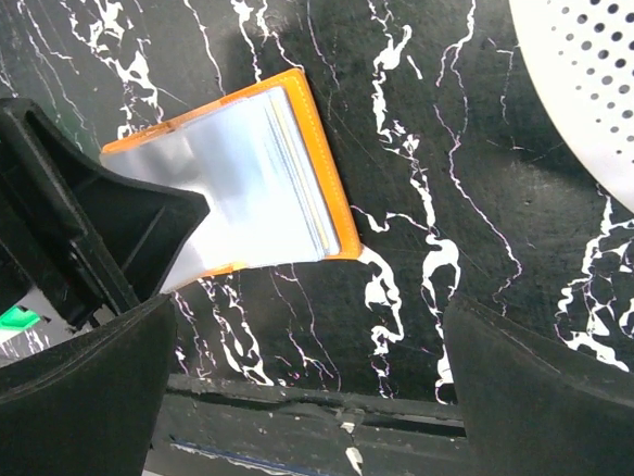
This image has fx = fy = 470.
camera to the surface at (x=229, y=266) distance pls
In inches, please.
12.5
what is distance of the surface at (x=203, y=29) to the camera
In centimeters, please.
25.1
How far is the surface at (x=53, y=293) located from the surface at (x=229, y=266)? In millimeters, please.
139
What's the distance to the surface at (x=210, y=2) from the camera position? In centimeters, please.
24.2
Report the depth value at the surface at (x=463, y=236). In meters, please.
0.230
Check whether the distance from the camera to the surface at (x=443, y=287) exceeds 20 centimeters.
yes
